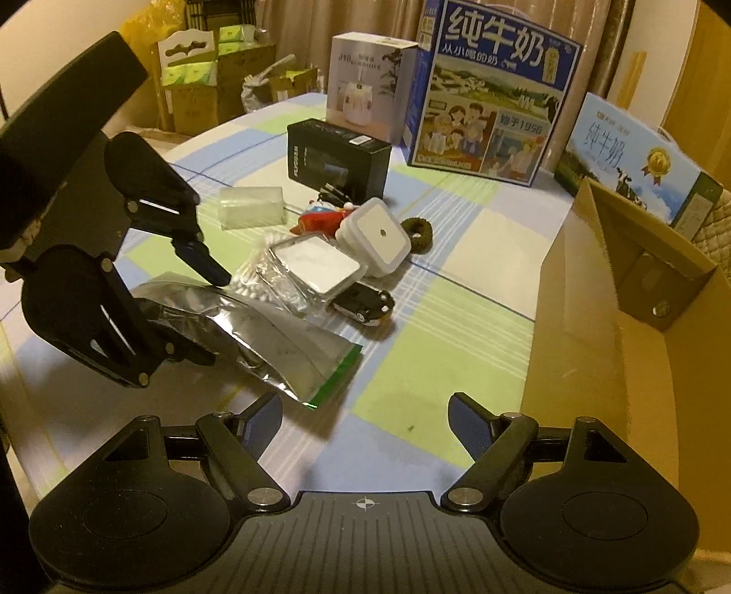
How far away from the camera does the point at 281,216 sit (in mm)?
365

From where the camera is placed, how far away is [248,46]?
1.051 meters

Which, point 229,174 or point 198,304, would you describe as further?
point 229,174

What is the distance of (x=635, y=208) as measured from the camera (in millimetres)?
258

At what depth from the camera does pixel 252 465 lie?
68mm

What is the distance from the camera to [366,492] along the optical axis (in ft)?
0.640

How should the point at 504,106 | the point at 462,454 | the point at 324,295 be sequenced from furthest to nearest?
the point at 504,106, the point at 324,295, the point at 462,454

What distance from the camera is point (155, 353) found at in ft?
0.535

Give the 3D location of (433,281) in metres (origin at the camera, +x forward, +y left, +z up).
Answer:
(0.329, -0.068, 0.035)

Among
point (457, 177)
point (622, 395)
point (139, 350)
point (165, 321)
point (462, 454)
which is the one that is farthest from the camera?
point (457, 177)

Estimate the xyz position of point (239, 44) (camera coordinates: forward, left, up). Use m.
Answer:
(1.037, 0.524, 1.153)

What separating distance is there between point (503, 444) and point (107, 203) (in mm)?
203

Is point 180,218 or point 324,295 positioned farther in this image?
point 324,295

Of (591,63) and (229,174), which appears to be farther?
(591,63)

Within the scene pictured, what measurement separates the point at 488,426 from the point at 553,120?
0.524m

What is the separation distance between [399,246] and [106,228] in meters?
0.249

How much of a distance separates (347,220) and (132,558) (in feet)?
0.924

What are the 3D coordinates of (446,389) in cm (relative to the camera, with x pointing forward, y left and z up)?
(25.2, -6.3, -5.5)

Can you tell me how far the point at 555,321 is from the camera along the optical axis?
23.8 centimetres

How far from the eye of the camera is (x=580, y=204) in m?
0.265

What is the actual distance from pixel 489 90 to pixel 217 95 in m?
1.009

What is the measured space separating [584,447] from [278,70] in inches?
54.22

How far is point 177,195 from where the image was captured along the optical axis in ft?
0.619
